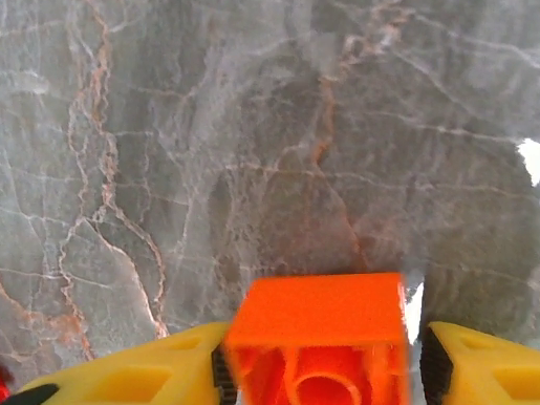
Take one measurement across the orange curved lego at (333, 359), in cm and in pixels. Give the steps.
Physical span ≈ 3.2 cm
Endpoints: (229, 364), (405, 356)
Span in pixels = √((405 - 229)² + (364 - 356)²) = 176 px
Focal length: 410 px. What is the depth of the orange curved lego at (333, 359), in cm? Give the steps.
Distance = focal length × physical span / span in pixels = 410 × 3.2 / 176 = 7.5 cm
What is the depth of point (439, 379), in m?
0.081
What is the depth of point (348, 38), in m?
0.072
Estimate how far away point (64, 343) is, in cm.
11.2
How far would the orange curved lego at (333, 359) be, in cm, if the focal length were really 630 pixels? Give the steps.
Distance = focal length × physical span / span in pixels = 630 × 3.2 / 176 = 11.5 cm
